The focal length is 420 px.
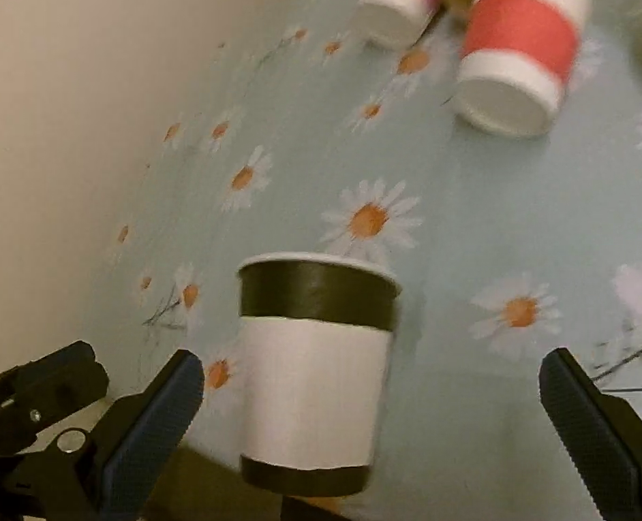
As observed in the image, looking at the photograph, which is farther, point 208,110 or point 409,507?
point 208,110

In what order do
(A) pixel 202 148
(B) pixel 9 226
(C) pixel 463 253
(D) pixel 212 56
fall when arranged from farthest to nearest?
(B) pixel 9 226 → (D) pixel 212 56 → (A) pixel 202 148 → (C) pixel 463 253

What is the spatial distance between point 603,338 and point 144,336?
31.8cm

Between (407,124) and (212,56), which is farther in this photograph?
(212,56)

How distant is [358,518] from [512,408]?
0.087 meters

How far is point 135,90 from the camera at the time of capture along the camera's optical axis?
0.749 meters

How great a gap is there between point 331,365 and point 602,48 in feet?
0.791

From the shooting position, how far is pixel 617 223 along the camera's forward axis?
154 millimetres

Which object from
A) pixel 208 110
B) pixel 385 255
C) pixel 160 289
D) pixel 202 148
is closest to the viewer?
pixel 385 255

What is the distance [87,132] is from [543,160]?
30.09 inches

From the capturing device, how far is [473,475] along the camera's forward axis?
0.488 ft

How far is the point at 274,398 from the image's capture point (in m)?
0.149

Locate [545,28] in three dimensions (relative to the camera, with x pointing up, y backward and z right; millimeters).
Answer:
(113, -159, 106)

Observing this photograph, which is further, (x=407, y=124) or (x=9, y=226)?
(x=9, y=226)

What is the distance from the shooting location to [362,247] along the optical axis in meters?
0.233

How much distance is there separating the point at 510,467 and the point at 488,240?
0.106 meters

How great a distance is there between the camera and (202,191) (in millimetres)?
360

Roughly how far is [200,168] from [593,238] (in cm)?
33.3

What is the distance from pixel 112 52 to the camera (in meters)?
0.693

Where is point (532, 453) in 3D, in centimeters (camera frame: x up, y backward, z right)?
(-7.9, -13.9, 8.2)

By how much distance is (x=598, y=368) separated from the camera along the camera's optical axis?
137 millimetres

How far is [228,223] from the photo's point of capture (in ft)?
1.033

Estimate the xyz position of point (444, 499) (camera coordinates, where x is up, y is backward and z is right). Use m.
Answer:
(-0.102, -0.151, 0.049)
